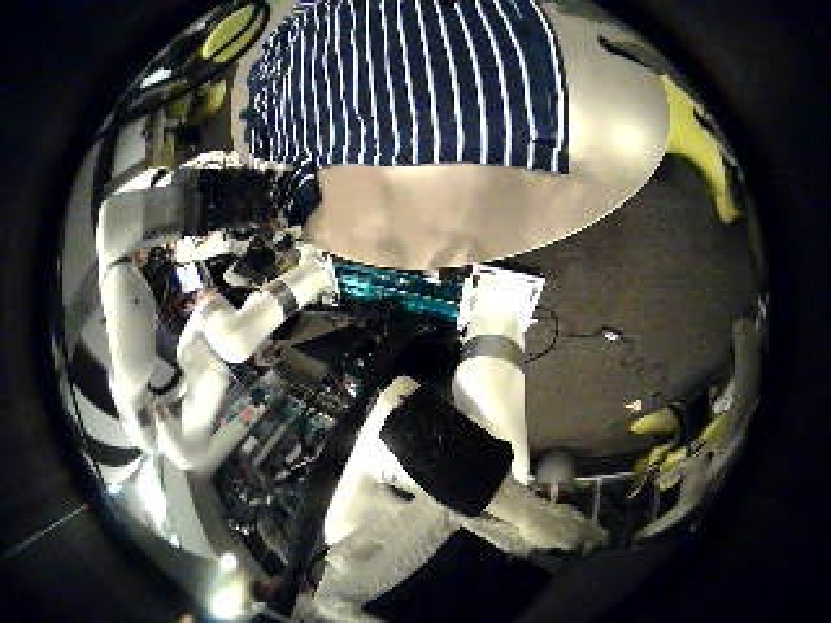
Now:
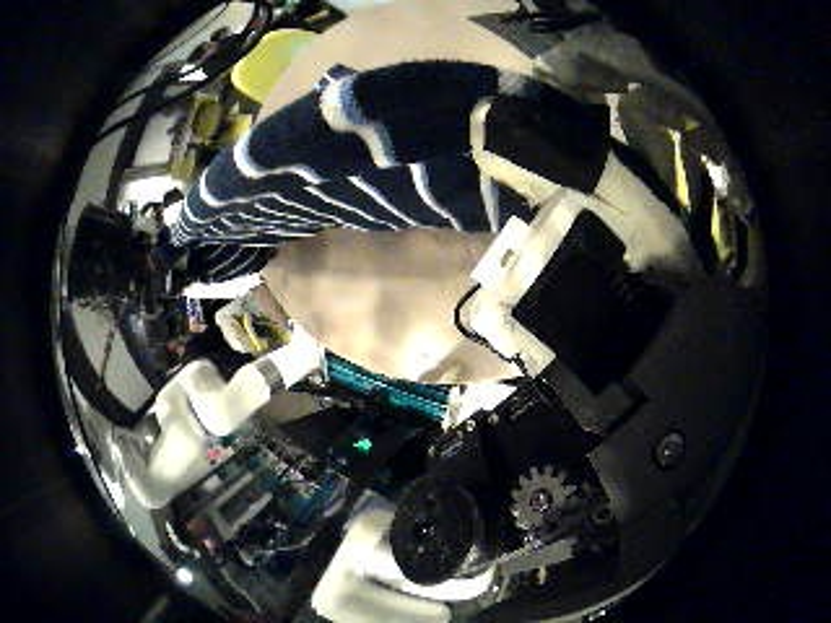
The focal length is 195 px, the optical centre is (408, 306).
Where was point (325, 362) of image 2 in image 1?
[336, 279]
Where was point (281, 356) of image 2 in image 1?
[292, 276]
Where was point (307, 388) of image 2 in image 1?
[321, 307]
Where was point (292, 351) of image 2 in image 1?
[302, 270]
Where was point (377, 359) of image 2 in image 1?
[386, 252]
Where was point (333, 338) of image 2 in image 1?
[340, 242]
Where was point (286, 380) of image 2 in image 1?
[299, 299]
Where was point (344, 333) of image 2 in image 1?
[350, 233]
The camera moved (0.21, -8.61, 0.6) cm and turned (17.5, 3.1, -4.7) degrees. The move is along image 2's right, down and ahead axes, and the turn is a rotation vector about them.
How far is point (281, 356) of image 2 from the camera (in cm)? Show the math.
Match in image 1: (292, 276)
Lens distortion: too large to triangulate
Depth: about 40.2 cm
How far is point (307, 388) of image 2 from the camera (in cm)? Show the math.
Match in image 1: (321, 307)
Lens distortion: too large to triangulate
Depth: about 48.1 cm
